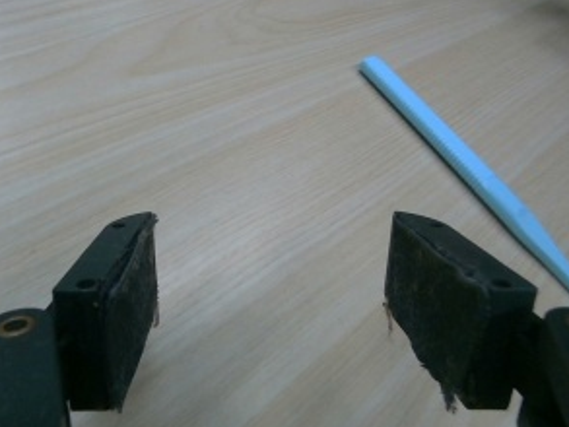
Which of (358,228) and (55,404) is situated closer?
(55,404)

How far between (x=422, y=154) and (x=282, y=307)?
0.11 metres

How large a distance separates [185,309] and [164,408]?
28mm

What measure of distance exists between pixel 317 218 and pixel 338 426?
0.07 meters

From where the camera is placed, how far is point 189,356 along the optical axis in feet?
0.38

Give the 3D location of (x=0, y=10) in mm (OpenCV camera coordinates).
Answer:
(-123, -88, 169)

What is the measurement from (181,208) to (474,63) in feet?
0.69

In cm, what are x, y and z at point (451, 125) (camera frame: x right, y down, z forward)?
(8.2, -4.4, 21.9)

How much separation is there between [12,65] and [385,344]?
172 mm

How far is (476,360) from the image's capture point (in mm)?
73

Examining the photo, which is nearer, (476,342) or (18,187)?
(476,342)

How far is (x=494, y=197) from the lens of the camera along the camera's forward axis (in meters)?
0.18

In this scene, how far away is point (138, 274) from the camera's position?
82 millimetres

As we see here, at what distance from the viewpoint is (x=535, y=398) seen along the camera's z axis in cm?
6.7

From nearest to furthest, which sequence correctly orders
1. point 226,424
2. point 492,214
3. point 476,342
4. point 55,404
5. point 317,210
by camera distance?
1. point 55,404
2. point 476,342
3. point 226,424
4. point 317,210
5. point 492,214

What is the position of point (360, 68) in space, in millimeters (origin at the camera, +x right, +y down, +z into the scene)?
(38, -73, 219)

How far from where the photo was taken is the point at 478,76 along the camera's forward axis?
0.839ft

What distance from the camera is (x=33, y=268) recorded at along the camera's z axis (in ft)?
0.38

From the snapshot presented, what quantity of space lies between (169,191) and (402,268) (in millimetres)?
85

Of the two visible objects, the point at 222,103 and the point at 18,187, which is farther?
the point at 222,103

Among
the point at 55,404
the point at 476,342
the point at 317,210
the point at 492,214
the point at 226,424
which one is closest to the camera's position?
the point at 55,404

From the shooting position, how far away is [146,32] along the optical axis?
19.0cm

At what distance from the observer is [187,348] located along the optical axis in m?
0.12
